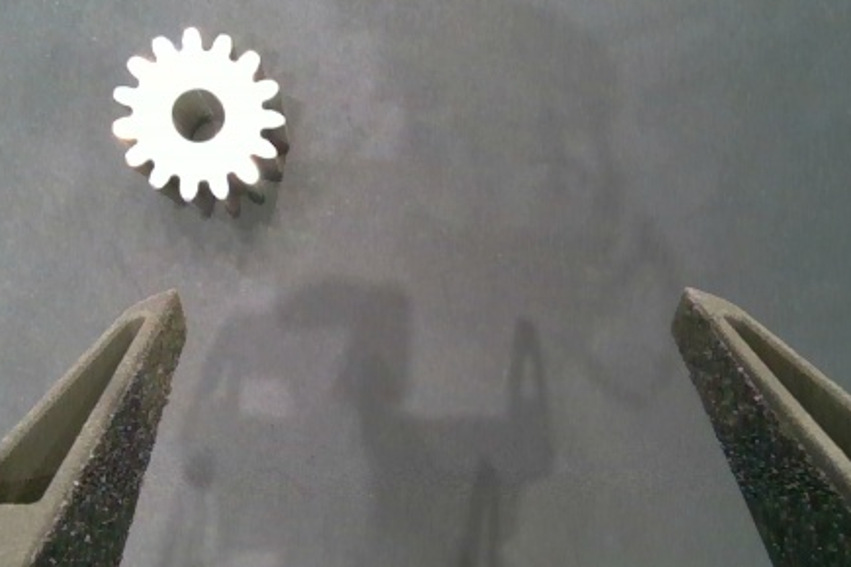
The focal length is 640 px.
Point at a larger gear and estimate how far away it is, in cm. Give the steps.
Location: (198, 120)
Edge pixels: (128, 151), (266, 78)
Apparent span = √((266 - 128)² + (151 - 78)²) = 156 px
Actual span ≈ 4.7 cm
Distance from the camera = focal length × actual span / apparent span = 640 × 4.7 / 156 = 19.3 cm
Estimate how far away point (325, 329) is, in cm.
22.6
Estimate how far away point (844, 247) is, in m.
0.241
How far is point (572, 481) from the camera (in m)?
0.237
